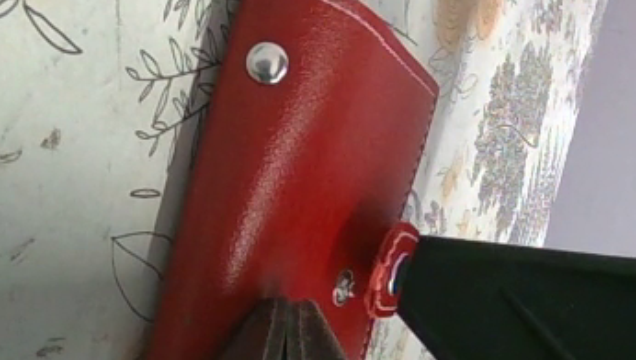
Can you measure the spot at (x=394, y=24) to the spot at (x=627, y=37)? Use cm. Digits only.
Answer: 49.7
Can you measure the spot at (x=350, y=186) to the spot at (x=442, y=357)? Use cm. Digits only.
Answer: 6.2
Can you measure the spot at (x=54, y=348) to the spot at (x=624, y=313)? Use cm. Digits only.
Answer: 13.2
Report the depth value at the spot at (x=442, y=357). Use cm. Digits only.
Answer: 19.3
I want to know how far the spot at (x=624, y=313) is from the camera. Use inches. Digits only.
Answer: 7.3
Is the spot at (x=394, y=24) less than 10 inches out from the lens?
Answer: Yes.
